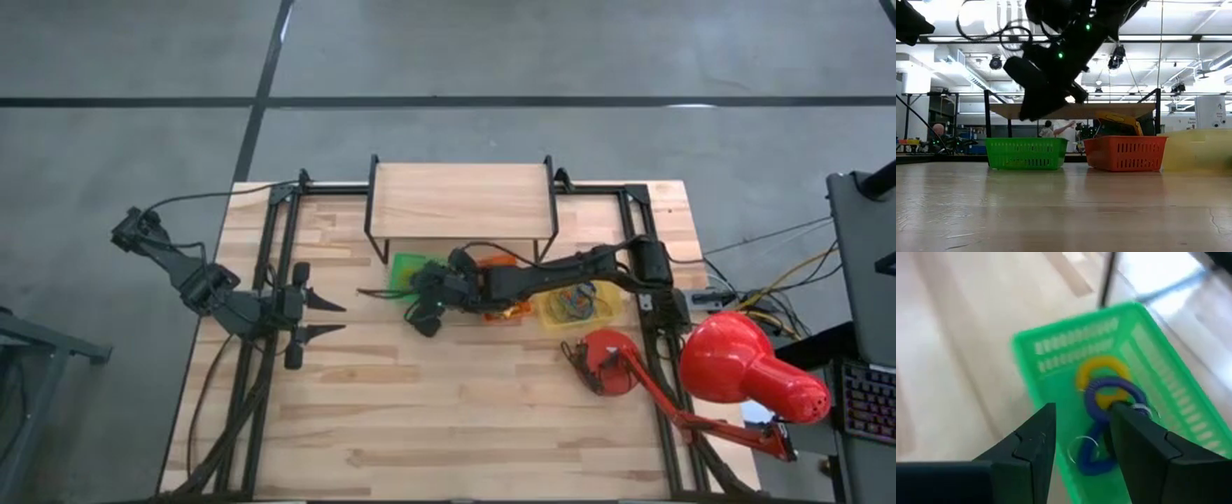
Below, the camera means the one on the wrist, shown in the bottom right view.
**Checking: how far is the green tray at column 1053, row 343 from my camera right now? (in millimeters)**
187

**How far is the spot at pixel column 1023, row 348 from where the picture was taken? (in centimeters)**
17.5

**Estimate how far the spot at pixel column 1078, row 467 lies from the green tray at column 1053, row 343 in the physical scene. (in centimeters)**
10.2

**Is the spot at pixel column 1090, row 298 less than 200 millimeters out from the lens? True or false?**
false

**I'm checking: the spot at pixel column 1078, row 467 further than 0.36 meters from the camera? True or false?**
false

